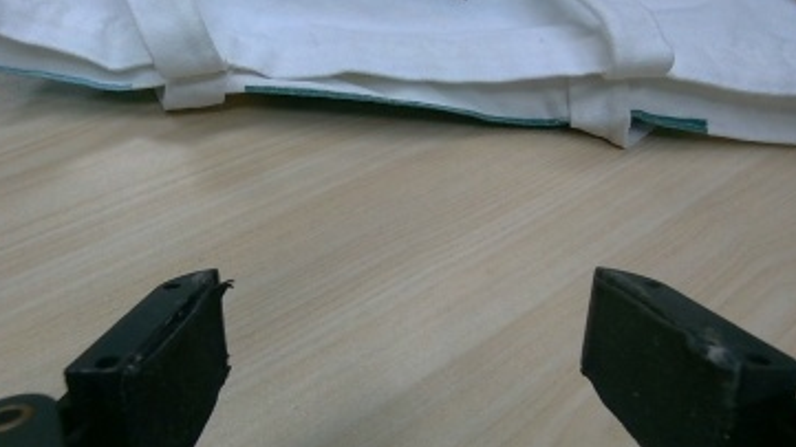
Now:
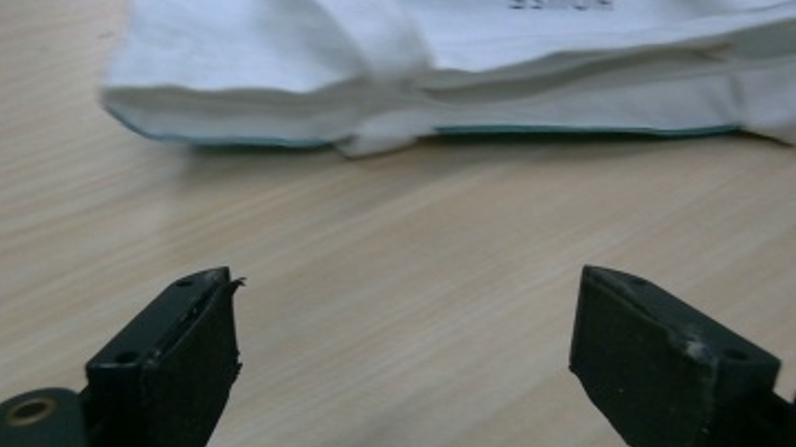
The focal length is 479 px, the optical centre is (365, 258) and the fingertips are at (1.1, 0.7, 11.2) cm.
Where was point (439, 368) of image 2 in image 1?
[345, 353]
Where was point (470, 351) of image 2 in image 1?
[378, 334]
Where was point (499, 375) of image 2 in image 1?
[406, 359]
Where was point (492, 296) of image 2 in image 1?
[402, 277]
